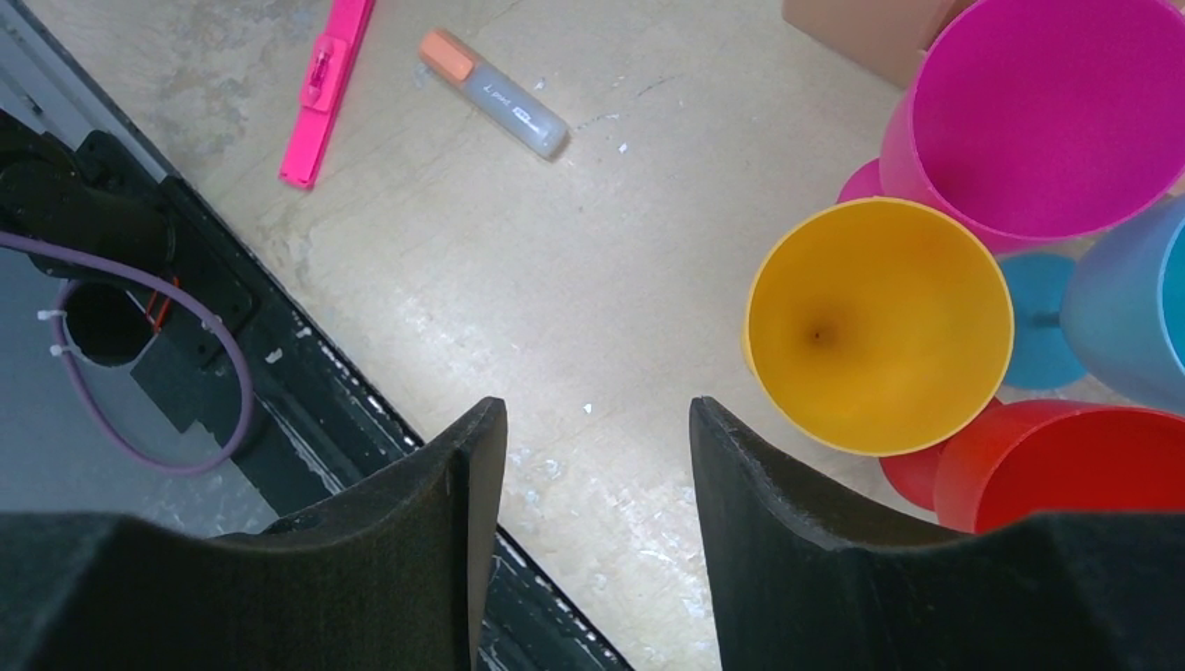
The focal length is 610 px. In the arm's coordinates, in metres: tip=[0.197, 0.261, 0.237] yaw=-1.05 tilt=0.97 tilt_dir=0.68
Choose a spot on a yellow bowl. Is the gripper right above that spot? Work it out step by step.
Yellow bowl: at (878, 320)
Spot straight below the gripper: (686, 388)
Error right in the image ~ 0.094 m
Error up in the image ~ 0.031 m
Image right, in the arm's axes = (cos(yaw), sin(yaw)) = (cos(-1.05), sin(-1.05)) = (0.498, -0.867)
Image up, in the arm's axes = (-sin(yaw), cos(yaw)) = (0.867, 0.498)
Move = error right * image right + error up * image up = 0.094 * (0.498, -0.867) + 0.031 * (0.867, 0.498) = (0.074, -0.066) m
Target = tip + move = (0.197, 0.261) + (0.074, -0.066) = (0.271, 0.195) m
Distance to move = sqrt(0.074**2 + (-0.066)**2) = 0.099 m
Lined up (within 0.02 m)? 0.099 >= 0.02, so no
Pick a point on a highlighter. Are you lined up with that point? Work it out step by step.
Highlighter: at (454, 62)
Spot straight below the gripper: (686, 388)
Error right in the image ~ -0.143 m
Error up in the image ~ 0.209 m
Image right, in the arm's axes = (cos(yaw), sin(yaw)) = (cos(-1.05), sin(-1.05)) = (0.498, -0.867)
Image up, in the arm's axes = (-sin(yaw), cos(yaw)) = (0.867, 0.498)
Move = error right * image right + error up * image up = -0.143 * (0.498, -0.867) + 0.209 * (0.867, 0.498) = (0.110, 0.228) m
Target = tip + move = (0.197, 0.261) + (0.110, 0.228) = (0.307, 0.489) m
Distance to move = sqrt(0.110**2 + 0.228**2) = 0.253 m
Lined up (within 0.02 m)? 0.253 >= 0.02, so no
